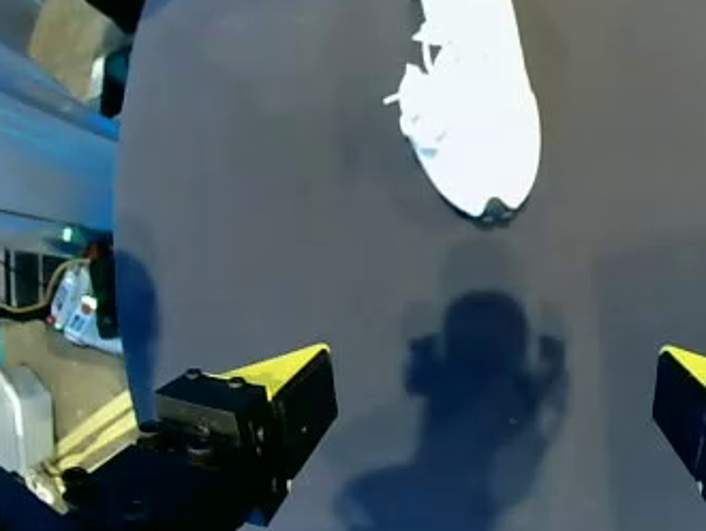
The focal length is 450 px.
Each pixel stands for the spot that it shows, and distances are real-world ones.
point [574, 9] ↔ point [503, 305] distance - 28.7 cm
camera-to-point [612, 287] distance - 33.2 cm
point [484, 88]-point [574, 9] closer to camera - Point [484, 88]
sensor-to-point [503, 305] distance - 35.9 cm
